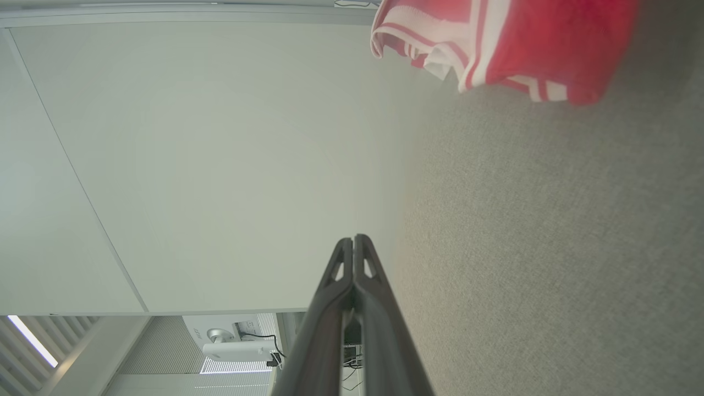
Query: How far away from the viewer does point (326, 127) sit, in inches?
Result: 29.7 in
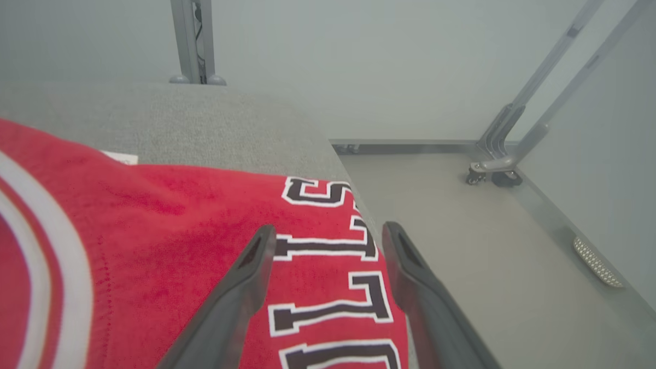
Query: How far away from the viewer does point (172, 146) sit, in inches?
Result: 9.6 in
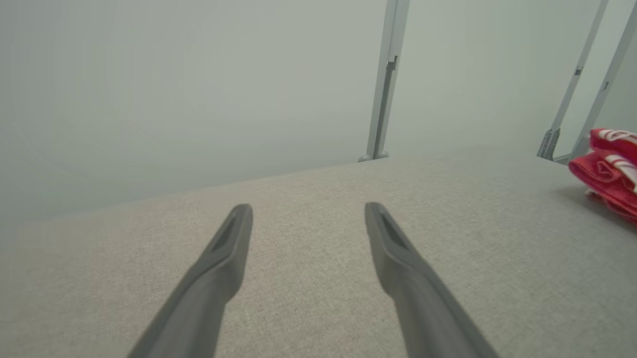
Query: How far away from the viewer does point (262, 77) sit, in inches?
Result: 24.0 in
